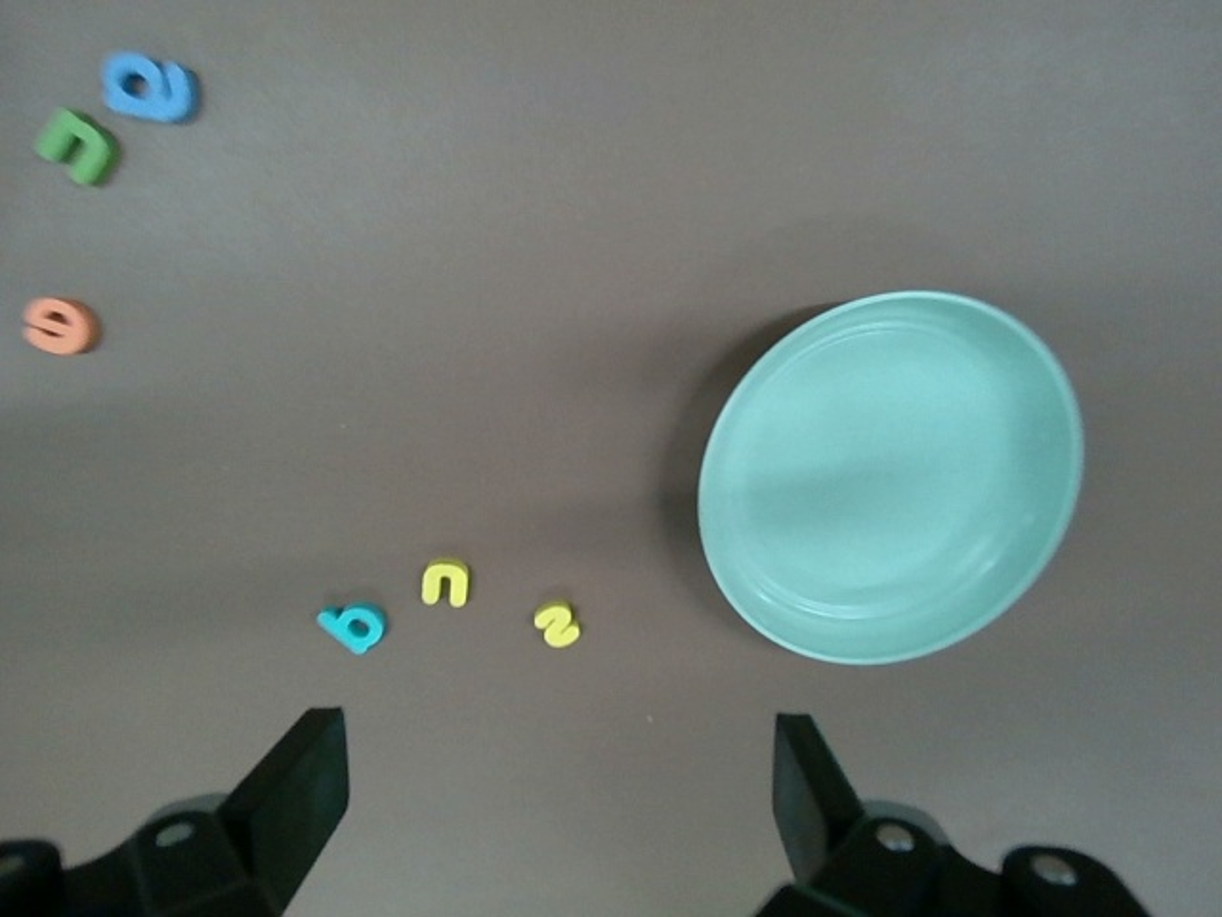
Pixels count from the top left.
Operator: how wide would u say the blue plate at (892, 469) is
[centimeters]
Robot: 19.4
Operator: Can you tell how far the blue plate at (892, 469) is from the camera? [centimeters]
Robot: 39.2
